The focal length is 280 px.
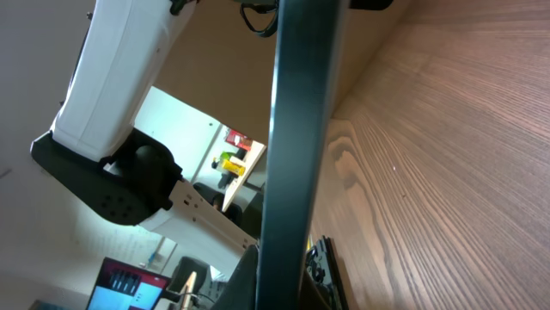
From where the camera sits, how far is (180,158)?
2963 mm

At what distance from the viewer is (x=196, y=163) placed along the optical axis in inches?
118.54

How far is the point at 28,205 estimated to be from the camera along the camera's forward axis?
9.430 feet

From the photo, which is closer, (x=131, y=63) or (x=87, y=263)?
(x=131, y=63)

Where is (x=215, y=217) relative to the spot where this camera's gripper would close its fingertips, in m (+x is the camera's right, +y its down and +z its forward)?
(-0.077, 0.051, 0.285)

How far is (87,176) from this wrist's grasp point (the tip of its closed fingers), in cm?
26.9

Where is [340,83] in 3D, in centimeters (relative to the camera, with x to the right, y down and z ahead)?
(20.8, -21.5, 84.2)

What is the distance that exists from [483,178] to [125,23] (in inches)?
16.71

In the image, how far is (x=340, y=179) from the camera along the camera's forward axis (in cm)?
66.7

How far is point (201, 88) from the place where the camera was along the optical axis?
0.799 m

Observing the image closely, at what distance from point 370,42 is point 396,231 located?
56.0 centimetres

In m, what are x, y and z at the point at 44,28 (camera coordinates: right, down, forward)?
(-1.726, -0.949, 2.091)

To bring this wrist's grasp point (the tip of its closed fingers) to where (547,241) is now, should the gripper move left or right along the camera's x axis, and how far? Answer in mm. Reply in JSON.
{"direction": "right", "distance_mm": 263}

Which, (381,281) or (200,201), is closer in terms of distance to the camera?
(200,201)

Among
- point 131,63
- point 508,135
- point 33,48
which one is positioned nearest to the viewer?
point 131,63

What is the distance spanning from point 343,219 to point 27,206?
356.8 centimetres

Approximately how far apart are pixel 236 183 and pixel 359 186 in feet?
7.145

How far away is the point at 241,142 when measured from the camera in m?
2.800

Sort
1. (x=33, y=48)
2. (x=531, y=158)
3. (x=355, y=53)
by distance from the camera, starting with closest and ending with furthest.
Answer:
(x=531, y=158)
(x=355, y=53)
(x=33, y=48)

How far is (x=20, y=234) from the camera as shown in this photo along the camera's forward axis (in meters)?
3.016

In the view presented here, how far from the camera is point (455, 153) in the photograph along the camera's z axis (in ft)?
1.313

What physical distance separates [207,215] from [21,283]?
4.375 metres

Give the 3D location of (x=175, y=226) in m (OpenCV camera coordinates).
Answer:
(-0.119, 0.089, 0.344)

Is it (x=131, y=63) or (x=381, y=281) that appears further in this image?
(x=381, y=281)

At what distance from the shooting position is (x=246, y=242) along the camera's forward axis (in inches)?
15.98

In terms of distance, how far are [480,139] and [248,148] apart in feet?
8.045

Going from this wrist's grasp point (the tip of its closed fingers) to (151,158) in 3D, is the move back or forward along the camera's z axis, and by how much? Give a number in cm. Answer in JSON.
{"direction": "forward", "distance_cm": 23.2}
